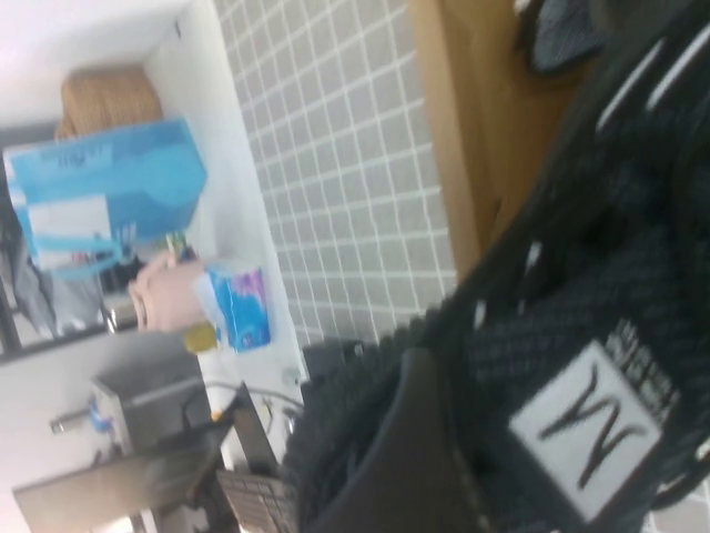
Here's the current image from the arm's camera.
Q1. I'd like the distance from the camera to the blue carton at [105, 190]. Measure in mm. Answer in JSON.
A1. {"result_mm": 1111}

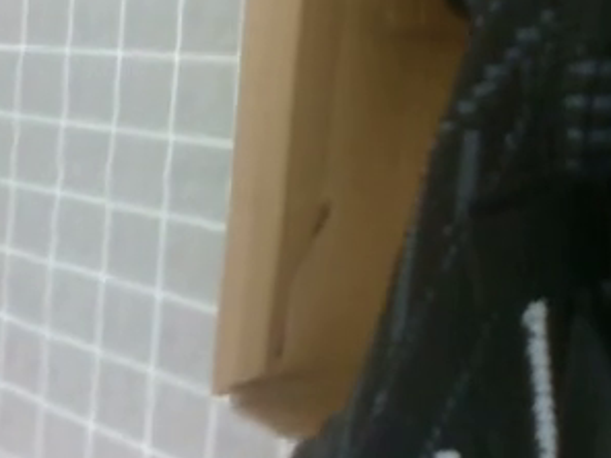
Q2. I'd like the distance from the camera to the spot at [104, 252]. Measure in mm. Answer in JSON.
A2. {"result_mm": 653}

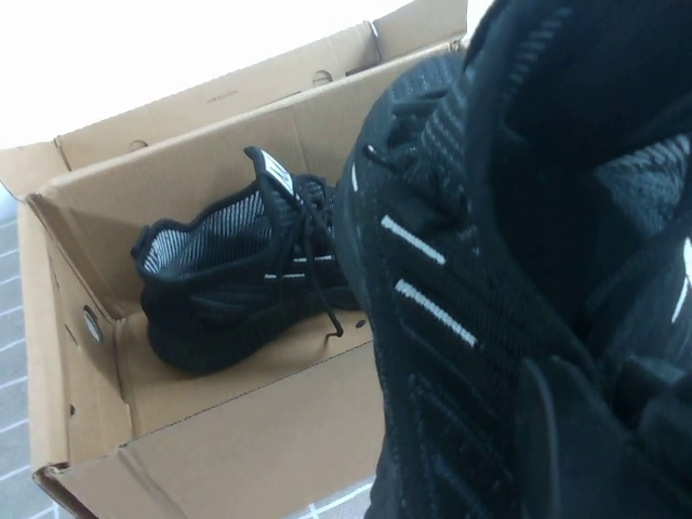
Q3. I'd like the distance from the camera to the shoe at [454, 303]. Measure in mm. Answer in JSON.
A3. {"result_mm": 131}

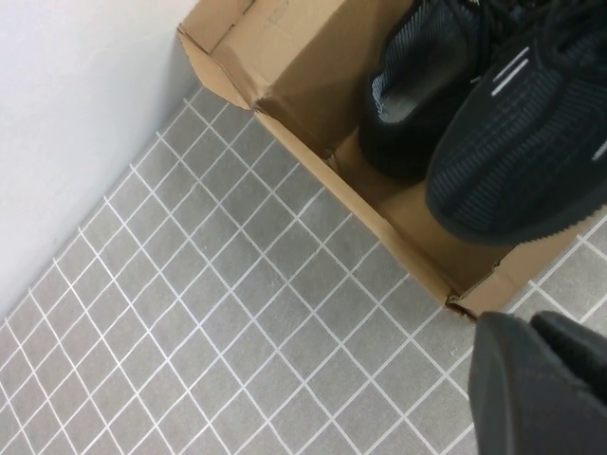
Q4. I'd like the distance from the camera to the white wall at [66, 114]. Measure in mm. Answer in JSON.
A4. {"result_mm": 573}

